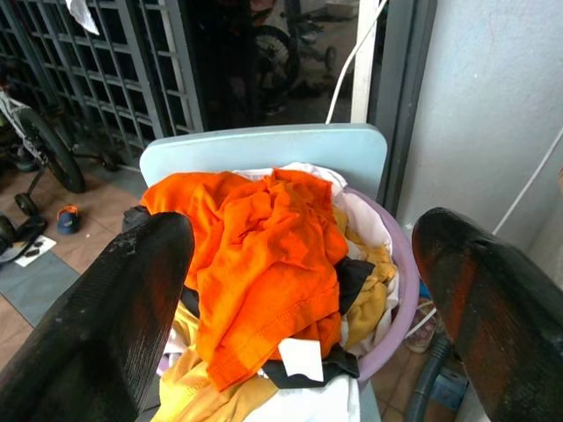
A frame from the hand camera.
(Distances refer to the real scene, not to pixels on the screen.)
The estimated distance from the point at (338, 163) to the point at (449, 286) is 18.8 in.
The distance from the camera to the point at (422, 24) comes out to 28.2 in.
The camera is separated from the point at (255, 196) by 13.9 in.
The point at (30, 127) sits 57.3 in from the camera.
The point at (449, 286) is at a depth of 3.3 in.
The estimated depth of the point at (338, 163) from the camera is 21.7 in.
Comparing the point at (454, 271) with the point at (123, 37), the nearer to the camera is the point at (454, 271).
